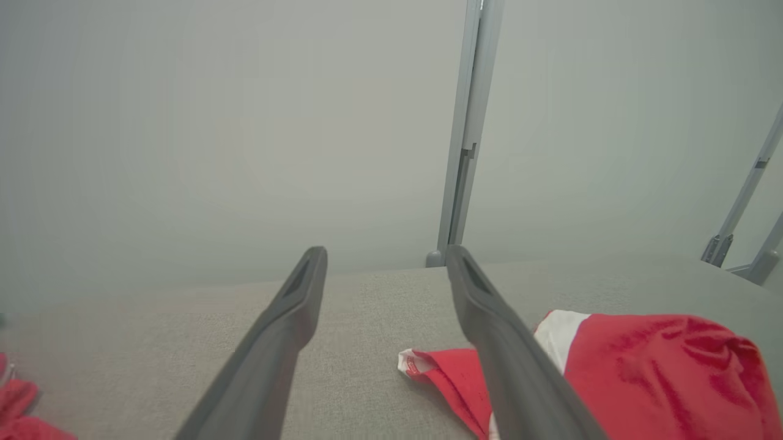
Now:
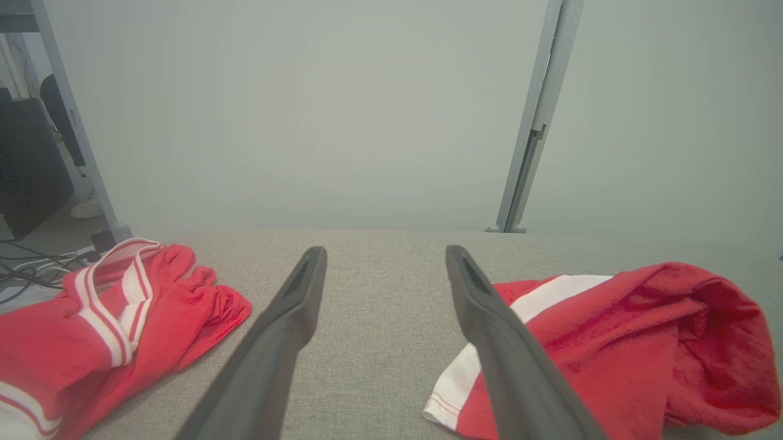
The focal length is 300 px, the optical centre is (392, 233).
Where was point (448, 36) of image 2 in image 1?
[361, 51]
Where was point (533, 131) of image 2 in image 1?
[464, 150]
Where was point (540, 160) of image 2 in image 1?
[474, 179]
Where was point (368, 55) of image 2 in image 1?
[270, 73]
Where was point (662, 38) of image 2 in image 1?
[581, 50]
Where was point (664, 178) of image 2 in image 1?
[594, 188]
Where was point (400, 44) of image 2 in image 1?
[308, 60]
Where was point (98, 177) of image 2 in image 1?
out of view
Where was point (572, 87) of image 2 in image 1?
[498, 103]
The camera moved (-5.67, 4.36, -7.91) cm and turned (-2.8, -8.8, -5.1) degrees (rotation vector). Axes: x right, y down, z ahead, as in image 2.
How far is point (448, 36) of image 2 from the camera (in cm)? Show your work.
In image 1: (361, 51)
Lens distortion: small
With the camera's turn undone = (361, 51) rotated by (2.8, 8.8, 5.1) degrees = (424, 30)
Disparity in x = 424 - 448 = -24 px
Pixels from centre = 424 - 392 = 32 px
Depth = (focal length * move right - pixels from centre * move ahead) / disparity = (300 * (-5.67) - 32 * (-7.91)) / (-24) = (-1701 - (-253.12)) / (-24) = -1447.88 / (-24) = 60.3 cm
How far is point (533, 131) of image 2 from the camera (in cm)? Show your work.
In image 1: (464, 150)
Lens distortion: small
With the camera's turn undone = (464, 150) rotated by (2.8, 8.8, 5.1) degrees = (525, 138)
Disparity in x = 525 - 533 = -8 px, too small to triangulate
Estimated depth ≈ 71.5 cm
